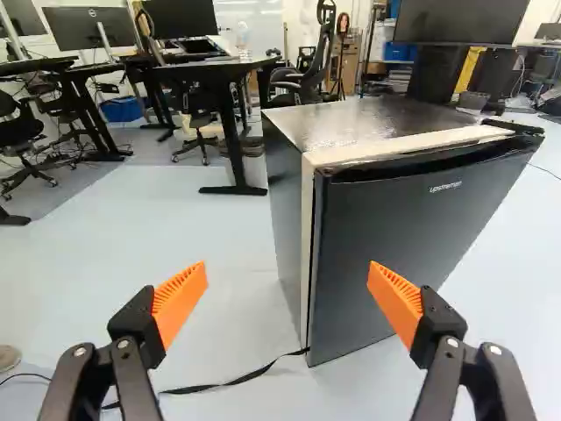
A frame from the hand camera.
> How much distance separates the camera from point (402, 124), in metres?
~0.439 m
> Next: point (416, 39) or point (337, 406), which is closer to the camera?
Point (337, 406)
> Which is closer: point (357, 59), point (323, 229)?
Point (323, 229)
> Which is further into the scene, point (112, 226) or point (285, 189)?
Point (112, 226)
